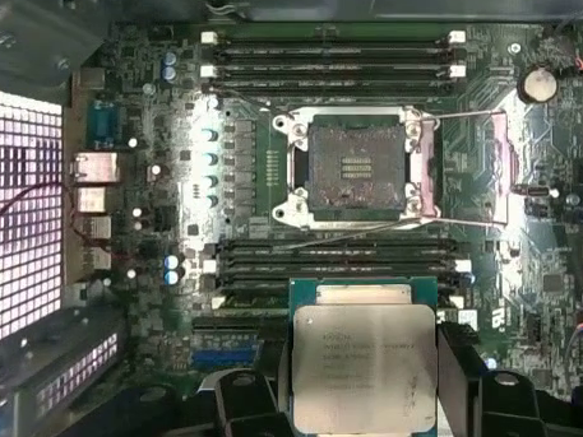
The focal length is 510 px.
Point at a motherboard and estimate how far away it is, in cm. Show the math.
Position in the image: (282, 153)
Opposite edges: (78, 205), (581, 210)
Span in the image = √((581 - 78)² + (210 - 205)²) = 503 px
Actual span ≈ 30.1 cm
Distance = focal length · actual span / span in the image = 510 · 30.1 / 503 = 30.5 cm
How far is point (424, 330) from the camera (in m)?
0.150
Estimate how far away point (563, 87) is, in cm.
31.7
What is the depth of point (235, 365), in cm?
30.5
